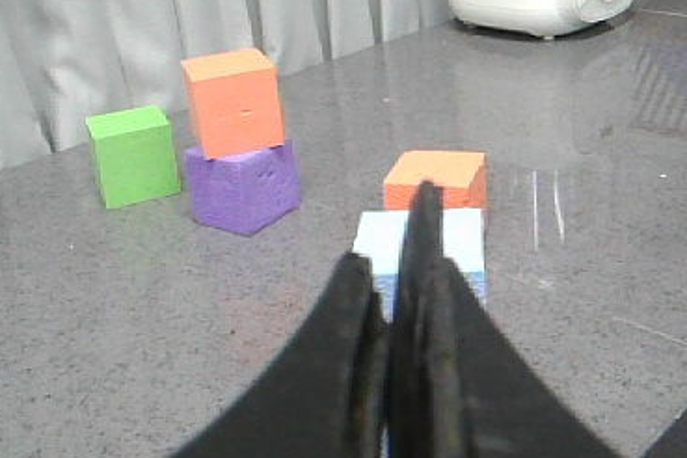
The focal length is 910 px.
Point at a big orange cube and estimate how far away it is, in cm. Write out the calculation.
Position in the image: (231, 88)
Edge pixels: (227, 53), (243, 151)
Span in the image = sqrt((243 - 227)**2 + (151 - 53)**2) = 99 px
True span ~ 7.5 cm
Distance = focal length * true span / span in the image = 910 * 7.5 / 99 = 68.9 cm
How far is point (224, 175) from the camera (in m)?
0.67
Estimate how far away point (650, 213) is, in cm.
67.4
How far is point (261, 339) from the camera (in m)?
0.55
